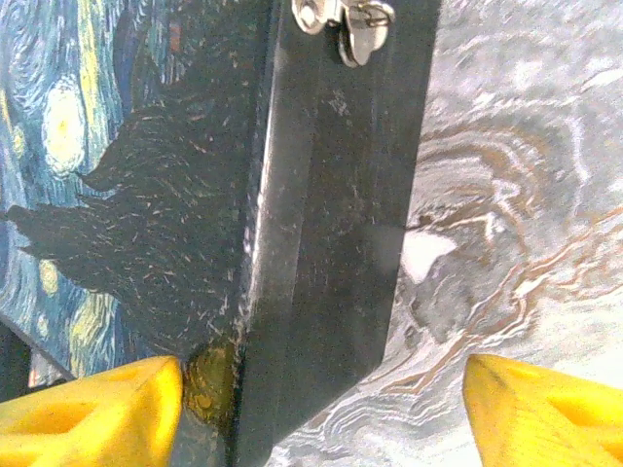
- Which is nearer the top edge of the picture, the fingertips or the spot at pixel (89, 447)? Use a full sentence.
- The fingertips are closer to the top edge than the spot at pixel (89, 447).
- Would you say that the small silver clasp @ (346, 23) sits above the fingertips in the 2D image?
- Yes.
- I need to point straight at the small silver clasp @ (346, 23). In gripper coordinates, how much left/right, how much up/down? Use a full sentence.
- Aligning the claw with the small silver clasp @ (346, 23) in the tool frame takes 5 millimeters right and 77 millimeters up.
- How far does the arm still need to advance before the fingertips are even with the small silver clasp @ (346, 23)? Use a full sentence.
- The approach-axis offset between the TCP and the small silver clasp @ (346, 23) is 23 millimeters.
